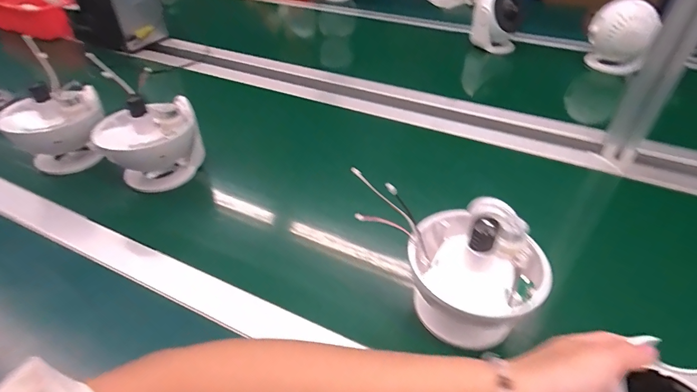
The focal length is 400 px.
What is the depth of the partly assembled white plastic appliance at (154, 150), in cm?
52.9
